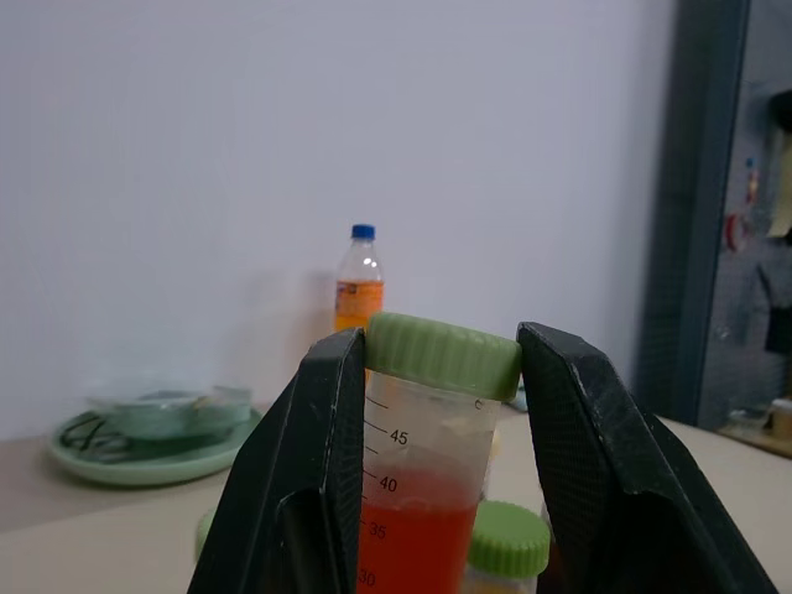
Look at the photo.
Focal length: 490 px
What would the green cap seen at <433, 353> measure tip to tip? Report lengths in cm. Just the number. 3.4
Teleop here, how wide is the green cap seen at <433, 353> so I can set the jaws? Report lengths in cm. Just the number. 1.3
